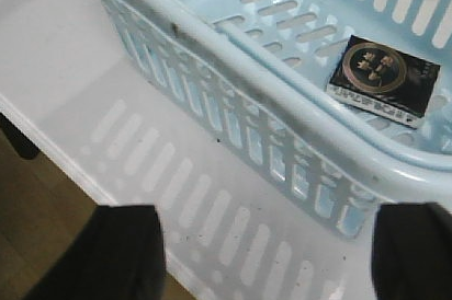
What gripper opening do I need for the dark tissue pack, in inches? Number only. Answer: 2.8
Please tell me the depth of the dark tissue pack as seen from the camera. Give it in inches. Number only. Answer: 16.0
